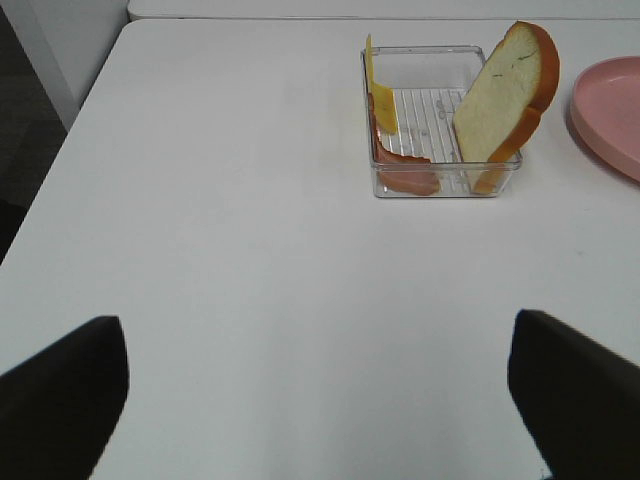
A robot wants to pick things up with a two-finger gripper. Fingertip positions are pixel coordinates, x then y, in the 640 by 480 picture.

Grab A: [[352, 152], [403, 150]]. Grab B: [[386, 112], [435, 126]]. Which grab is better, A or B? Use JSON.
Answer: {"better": "A", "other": "misses"}

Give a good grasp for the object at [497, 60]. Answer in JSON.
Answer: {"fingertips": [[479, 55], [568, 69]]}

